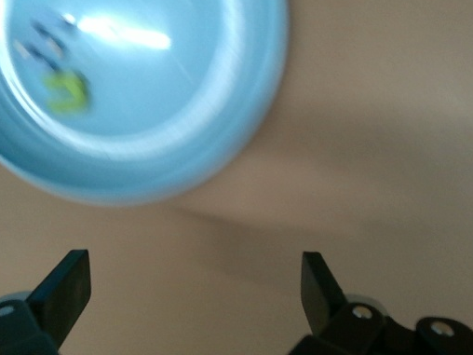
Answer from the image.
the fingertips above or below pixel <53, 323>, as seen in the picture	Above
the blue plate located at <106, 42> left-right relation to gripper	Left
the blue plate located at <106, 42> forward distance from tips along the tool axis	5.9 cm
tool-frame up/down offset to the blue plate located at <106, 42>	Up: 11.3 cm
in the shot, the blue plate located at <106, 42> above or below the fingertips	Above
